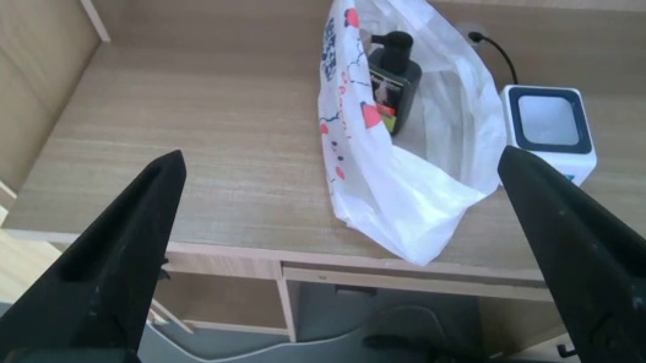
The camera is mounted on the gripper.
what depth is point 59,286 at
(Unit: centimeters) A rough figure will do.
8
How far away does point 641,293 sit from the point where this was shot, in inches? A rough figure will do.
3
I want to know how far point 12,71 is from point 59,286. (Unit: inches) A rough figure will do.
19
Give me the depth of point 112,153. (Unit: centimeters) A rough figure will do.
46
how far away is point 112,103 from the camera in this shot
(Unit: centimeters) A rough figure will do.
50
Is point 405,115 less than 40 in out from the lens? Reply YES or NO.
YES
